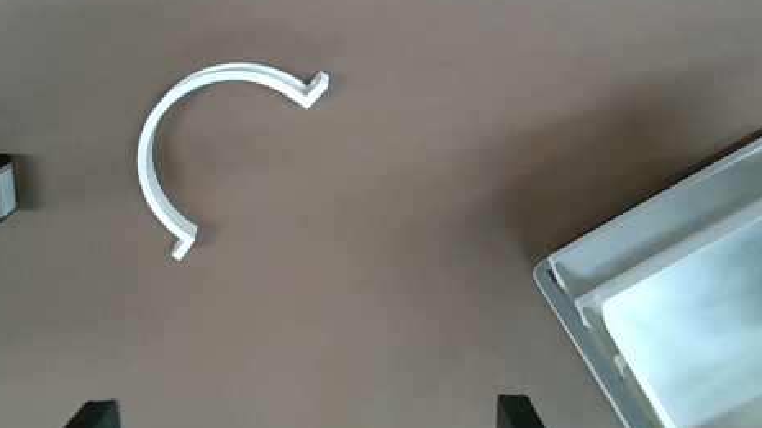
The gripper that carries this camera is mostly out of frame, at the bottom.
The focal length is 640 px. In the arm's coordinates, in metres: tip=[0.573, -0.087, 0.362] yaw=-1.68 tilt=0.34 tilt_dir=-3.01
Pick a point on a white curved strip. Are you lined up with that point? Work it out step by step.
White curved strip: pixel (302, 92)
Where the gripper would land: (297, 59)
Gap right in the image ≈ 0.002 m
Gap up in the image ≈ -0.021 m
Image right, in the arm's axes = (cos(yaw), sin(yaw)) = (cos(-1.68), sin(-1.68)) = (-0.109, -0.994)
Image up, in the arm's axes = (-sin(yaw), cos(yaw)) = (0.994, -0.109)
Move = gap right × image right + gap up × image up = 0.002 × (-0.109, -0.994) + (-0.021) × (0.994, -0.109) = (-0.021, 0.000) m
New position = tip + move = (0.573, -0.087) + (-0.021, 0.000) = (0.552, -0.087) m
Length of the move = √((-0.021)² + 0.000²) = 0.021 m
Lined up (within 0.02 m)? 0.021 ≥ 0.02, so no
